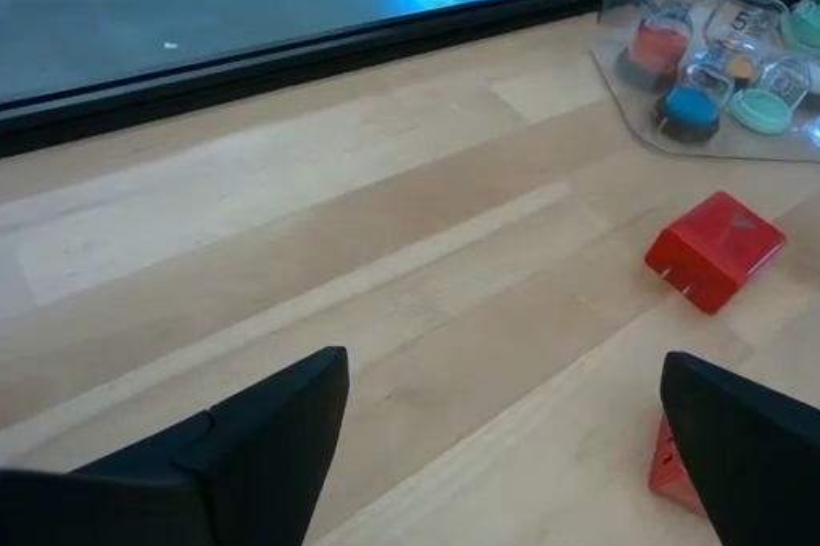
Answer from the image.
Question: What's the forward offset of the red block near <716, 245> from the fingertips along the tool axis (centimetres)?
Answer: The red block near <716, 245> lies ahead of the gripper tips, along the gripper axis, by 15.5 centimeters.

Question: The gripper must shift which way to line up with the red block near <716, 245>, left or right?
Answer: Relative to the end effector, the red block near <716, 245> falls on the right.

